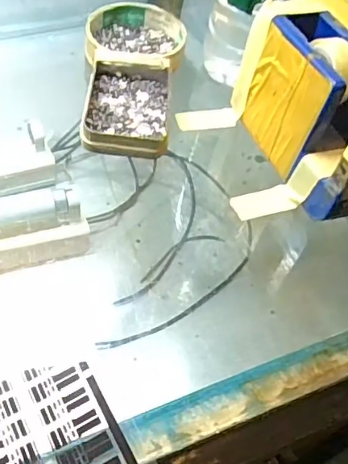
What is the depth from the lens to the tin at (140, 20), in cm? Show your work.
Edge pixels: (85, 32), (187, 36)
Real span across the line of sight: about 8.5 cm
Span in the image = sqrt((187 - 85)^2 + (36 - 32)^2) = 102 px
Focal length: about 510 px
Depth = focal length * real span / span in the image = 510 * 8.5 / 102 = 42.5 cm
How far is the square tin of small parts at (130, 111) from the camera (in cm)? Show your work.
Edge pixels: (128, 55), (128, 157)
Real span across the line of sight: about 7.5 cm
Span in the image = 157 - 55 = 102 px
Depth = focal length * real span / span in the image = 510 * 7.5 / 102 = 37.5 cm
